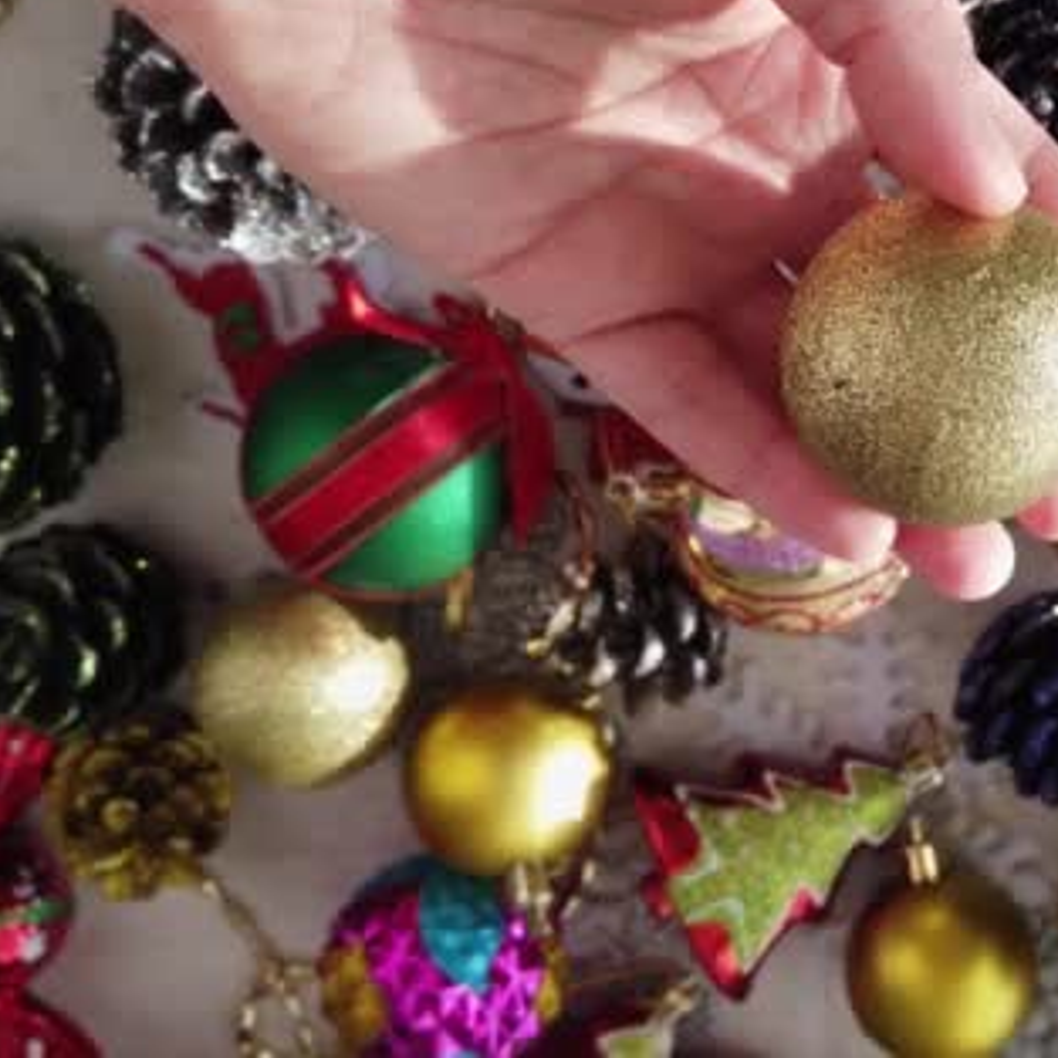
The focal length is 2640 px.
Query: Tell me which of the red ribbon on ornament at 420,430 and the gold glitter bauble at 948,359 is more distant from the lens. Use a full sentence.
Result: Of the two, the red ribbon on ornament at 420,430 and the gold glitter bauble at 948,359, the farther is the red ribbon on ornament.
